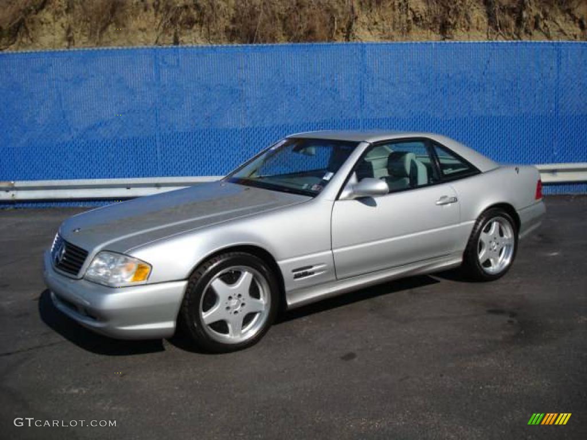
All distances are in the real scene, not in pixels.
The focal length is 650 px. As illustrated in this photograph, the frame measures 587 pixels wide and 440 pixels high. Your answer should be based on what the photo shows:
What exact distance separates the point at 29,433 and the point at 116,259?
3.78 feet

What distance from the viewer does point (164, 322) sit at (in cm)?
412

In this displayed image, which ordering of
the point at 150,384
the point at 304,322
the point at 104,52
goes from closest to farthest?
the point at 150,384 < the point at 304,322 < the point at 104,52

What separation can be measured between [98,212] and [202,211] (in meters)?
0.98

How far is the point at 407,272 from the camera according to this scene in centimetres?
534

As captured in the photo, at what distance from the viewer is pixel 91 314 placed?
13.5ft

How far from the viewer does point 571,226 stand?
865 cm

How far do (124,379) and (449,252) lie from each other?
9.69ft

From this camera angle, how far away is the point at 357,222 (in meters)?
4.90

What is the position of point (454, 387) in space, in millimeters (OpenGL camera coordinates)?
(962, -999, -3855)

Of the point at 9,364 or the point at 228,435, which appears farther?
the point at 9,364

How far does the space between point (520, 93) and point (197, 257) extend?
28.8 feet

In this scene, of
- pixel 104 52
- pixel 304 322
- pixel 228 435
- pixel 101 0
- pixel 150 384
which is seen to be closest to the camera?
pixel 228 435

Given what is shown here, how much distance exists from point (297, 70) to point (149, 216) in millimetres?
6544

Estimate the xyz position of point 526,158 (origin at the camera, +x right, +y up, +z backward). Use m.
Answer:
(4.08, 1.08, -11.34)

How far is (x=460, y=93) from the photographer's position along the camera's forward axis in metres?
11.1

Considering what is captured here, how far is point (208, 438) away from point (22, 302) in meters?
3.08

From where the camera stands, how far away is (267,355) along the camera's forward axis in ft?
14.4

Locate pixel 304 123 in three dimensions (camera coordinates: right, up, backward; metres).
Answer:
(0.18, 1.62, -10.82)

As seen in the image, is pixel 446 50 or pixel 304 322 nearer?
pixel 304 322

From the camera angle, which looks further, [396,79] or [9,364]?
[396,79]

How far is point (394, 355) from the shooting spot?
14.3ft

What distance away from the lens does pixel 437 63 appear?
11.0m
